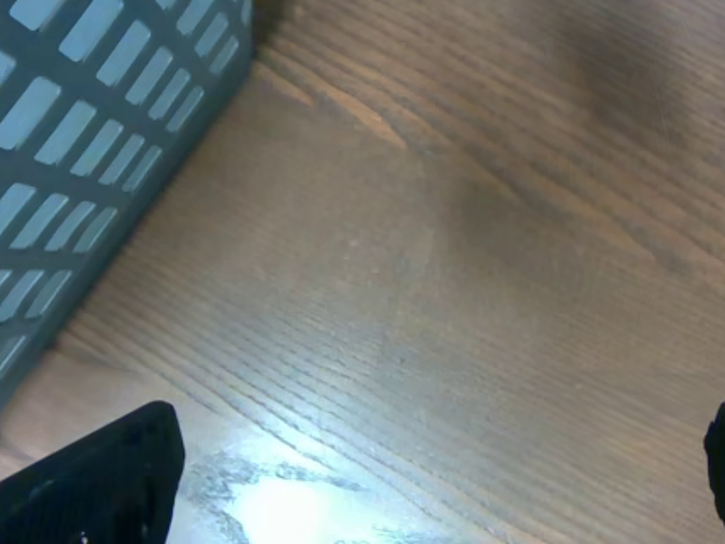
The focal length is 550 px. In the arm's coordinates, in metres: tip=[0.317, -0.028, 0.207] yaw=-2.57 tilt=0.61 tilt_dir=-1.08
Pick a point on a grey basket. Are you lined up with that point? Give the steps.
Grey basket: pixel (71, 34)
Going straight down, the gripper lands at: (415, 359)
Gap right in the image ≈ -0.115 m
Gap up in the image ≈ 0.111 m
Image right, in the arm's axes = (cos(yaw), sin(yaw)) = (cos(-2.57), sin(-2.57)) = (-0.841, -0.541)
Image up, in the arm's axes = (-sin(yaw), cos(yaw)) = (0.541, -0.841)
Move = gap right * image right + gap up * image up = -0.115 * (-0.841, -0.541) + 0.111 * (0.541, -0.841) = (0.157, -0.031) m
Goal = tip + move = (0.317, -0.028) + (0.157, -0.031) = (0.474, -0.059) m
Distance to move = sqrt(0.157^2 + (-0.031)^2) = 0.160 m
Lined up (within 0.02 m)? 0.160 >= 0.02, so no
